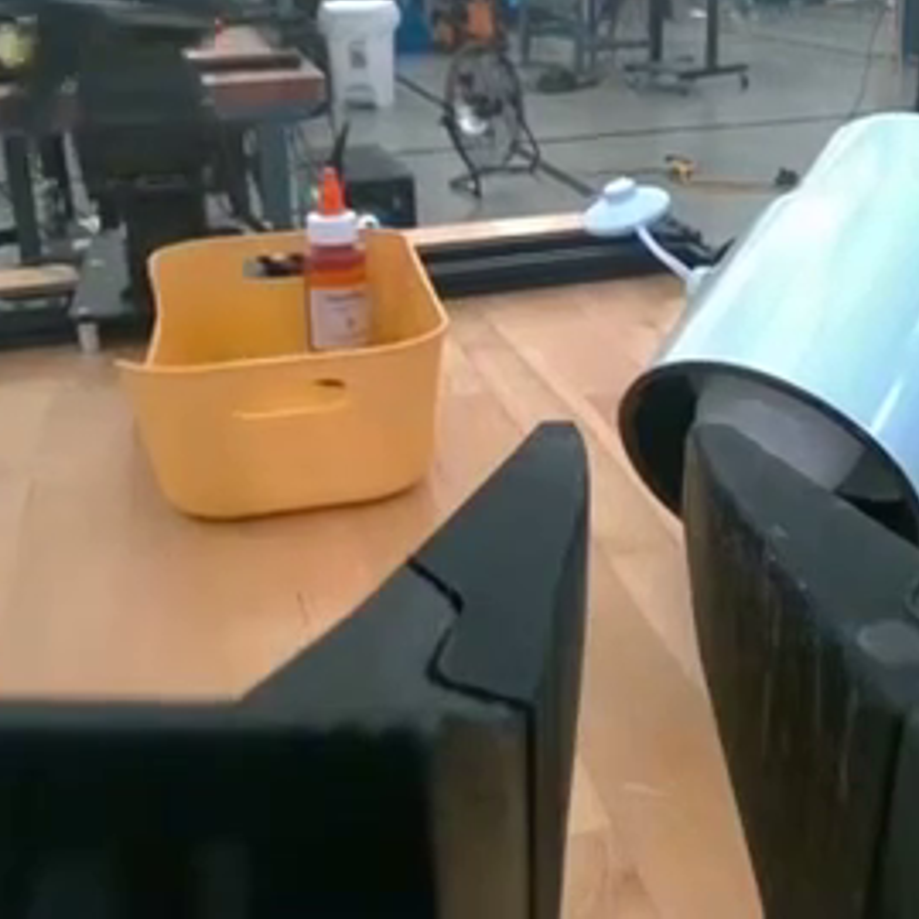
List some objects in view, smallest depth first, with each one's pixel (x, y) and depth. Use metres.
yellow plastic basket: [234, 411], 0.452 m
orange cap bottle: [336, 292], 0.582 m

